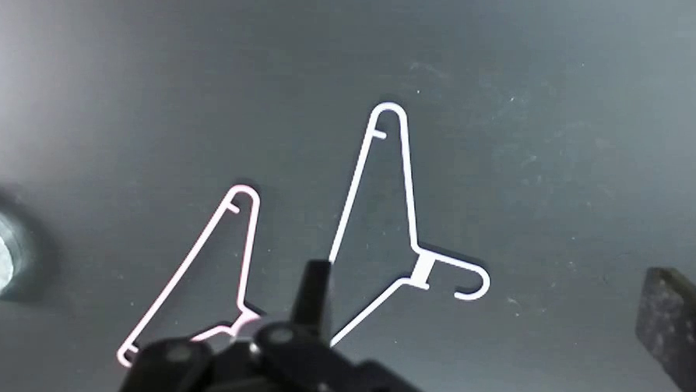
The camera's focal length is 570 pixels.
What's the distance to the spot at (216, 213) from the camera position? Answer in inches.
28.4in
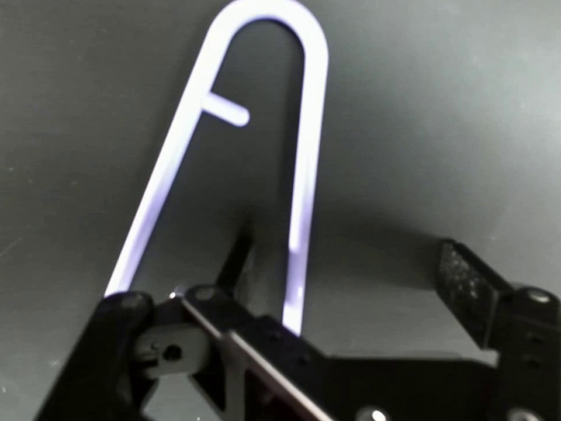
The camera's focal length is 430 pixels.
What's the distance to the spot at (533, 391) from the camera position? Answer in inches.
3.0in
